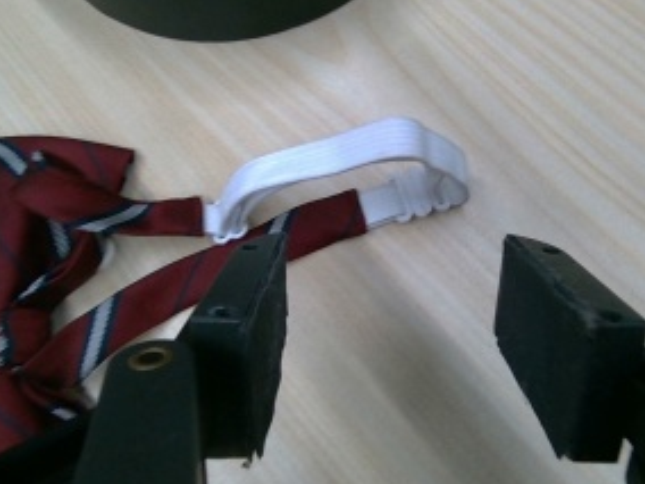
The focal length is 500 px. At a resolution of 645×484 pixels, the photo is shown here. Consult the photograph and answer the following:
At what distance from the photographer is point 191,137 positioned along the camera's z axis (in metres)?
0.167

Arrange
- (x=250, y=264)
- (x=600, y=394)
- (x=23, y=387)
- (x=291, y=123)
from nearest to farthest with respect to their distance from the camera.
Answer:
(x=600, y=394) < (x=250, y=264) < (x=23, y=387) < (x=291, y=123)

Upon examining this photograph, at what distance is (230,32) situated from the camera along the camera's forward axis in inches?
6.71

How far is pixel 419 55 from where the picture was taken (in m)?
0.169

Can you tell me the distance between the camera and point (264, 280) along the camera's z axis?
84 millimetres

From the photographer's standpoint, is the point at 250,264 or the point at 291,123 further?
the point at 291,123

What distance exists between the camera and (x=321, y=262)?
0.152m

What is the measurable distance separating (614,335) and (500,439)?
0.267ft

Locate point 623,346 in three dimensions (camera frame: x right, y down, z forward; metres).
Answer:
(0.042, 0.015, 0.067)

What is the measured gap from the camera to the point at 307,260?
0.153 metres

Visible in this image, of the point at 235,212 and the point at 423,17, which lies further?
the point at 423,17

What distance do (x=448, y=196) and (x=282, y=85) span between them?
68 millimetres

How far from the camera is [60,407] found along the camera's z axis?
5.40 inches

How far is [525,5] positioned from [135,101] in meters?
0.142

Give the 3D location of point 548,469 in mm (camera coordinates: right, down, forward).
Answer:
(62, 62, 133)

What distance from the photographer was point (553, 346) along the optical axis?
0.077 meters

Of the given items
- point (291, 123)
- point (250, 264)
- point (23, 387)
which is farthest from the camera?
point (291, 123)

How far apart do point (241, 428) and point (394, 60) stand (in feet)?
0.447

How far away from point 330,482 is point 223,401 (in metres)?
0.078

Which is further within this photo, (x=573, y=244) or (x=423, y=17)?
(x=423, y=17)

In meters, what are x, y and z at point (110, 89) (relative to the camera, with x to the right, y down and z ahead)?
(-0.074, -0.053, 0.173)

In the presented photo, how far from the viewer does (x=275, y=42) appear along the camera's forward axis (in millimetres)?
174

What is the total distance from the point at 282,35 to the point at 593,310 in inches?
5.70
